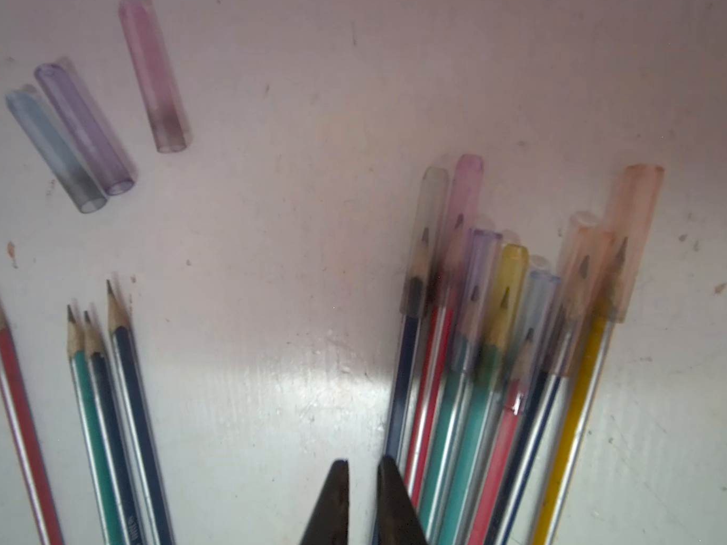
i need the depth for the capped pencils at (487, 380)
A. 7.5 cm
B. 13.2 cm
B.
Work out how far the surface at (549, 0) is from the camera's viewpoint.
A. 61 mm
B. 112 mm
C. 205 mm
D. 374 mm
B.
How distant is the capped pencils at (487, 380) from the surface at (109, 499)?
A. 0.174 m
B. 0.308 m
A.
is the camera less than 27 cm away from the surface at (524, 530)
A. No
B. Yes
B.
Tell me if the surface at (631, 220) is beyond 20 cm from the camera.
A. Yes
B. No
B.
